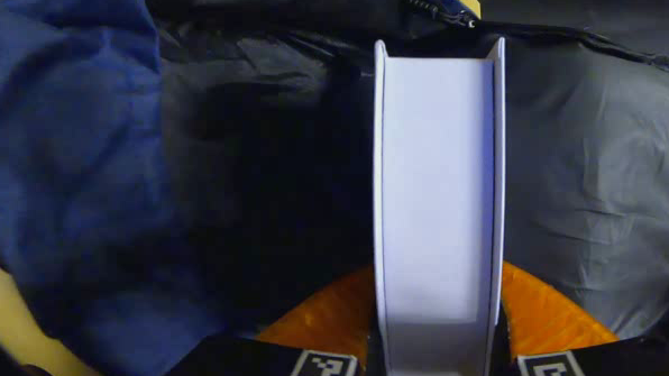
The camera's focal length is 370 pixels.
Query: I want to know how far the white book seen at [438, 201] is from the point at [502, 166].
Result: Around 22 mm.
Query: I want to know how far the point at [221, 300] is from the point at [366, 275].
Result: Around 94 mm.
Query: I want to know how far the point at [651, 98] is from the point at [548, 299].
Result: Around 115 mm.
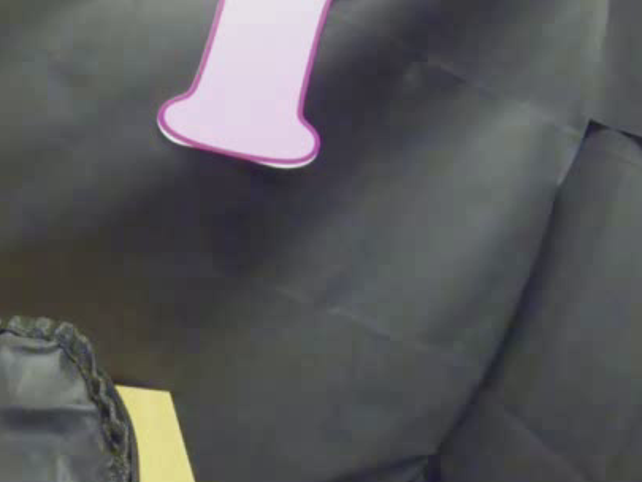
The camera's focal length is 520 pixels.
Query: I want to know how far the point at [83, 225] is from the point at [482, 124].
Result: Around 507 mm.
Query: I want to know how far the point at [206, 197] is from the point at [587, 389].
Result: Around 536 mm.
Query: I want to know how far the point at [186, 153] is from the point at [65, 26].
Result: Around 204 mm.
